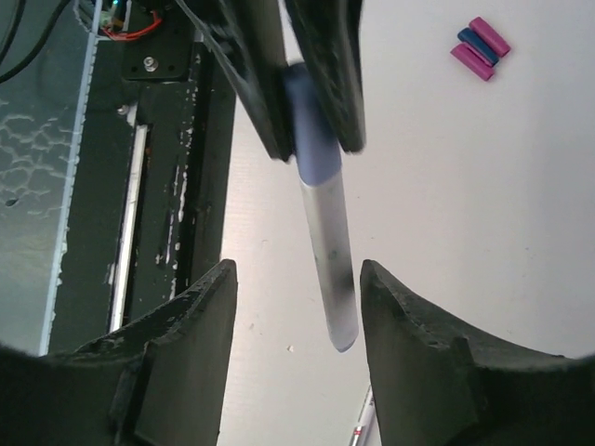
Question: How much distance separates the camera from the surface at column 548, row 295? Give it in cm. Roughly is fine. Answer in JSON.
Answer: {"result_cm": 31}

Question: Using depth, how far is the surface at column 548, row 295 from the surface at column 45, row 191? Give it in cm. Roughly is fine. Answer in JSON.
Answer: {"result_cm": 47}

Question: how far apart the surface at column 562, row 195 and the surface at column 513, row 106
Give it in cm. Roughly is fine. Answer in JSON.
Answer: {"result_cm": 9}

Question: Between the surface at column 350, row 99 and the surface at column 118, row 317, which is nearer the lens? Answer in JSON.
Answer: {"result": "surface at column 350, row 99"}

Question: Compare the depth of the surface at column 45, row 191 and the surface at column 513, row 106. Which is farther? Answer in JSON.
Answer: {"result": "surface at column 45, row 191"}

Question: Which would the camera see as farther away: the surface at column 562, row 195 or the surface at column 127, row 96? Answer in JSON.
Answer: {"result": "surface at column 127, row 96"}

